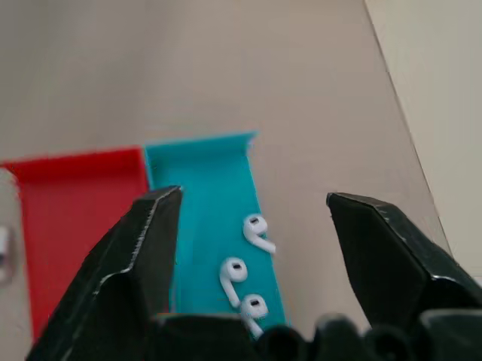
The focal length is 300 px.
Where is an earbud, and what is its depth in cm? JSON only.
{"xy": [254, 227], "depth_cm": 19.7}
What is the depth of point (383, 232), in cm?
7.0
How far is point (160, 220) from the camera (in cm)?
7.6
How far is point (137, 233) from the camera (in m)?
0.067
